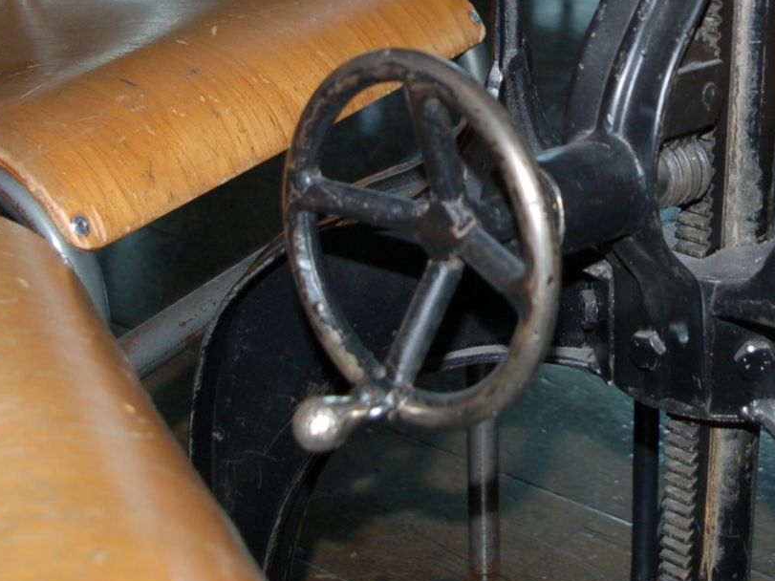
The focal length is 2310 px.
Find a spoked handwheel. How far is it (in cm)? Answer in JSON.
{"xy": [439, 244], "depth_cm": 115.1}
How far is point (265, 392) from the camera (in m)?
1.42
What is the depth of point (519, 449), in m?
2.01
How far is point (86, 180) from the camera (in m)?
1.31
